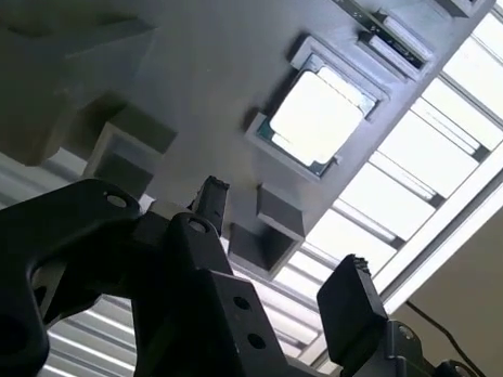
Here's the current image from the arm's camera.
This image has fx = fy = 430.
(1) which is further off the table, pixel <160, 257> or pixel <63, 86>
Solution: Pixel <160, 257>
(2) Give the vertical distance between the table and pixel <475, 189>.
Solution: 0 mm
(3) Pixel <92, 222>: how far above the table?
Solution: 177 mm
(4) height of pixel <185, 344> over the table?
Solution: 196 mm
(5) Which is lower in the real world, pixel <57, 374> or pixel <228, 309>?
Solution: Pixel <57, 374>
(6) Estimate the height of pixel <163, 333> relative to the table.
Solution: 192 mm
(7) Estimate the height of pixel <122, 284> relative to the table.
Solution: 174 mm
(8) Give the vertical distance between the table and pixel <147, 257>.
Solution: 175 mm
